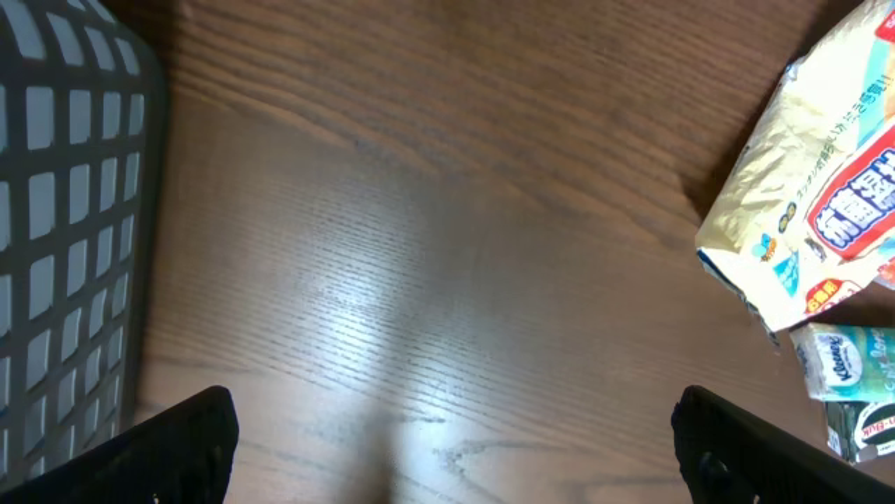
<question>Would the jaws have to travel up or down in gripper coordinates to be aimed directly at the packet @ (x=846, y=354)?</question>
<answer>down</answer>
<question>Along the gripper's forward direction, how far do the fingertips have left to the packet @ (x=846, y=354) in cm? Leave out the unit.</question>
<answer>18.1</answer>
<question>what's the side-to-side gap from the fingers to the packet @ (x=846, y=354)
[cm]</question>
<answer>27.8 to the right</answer>
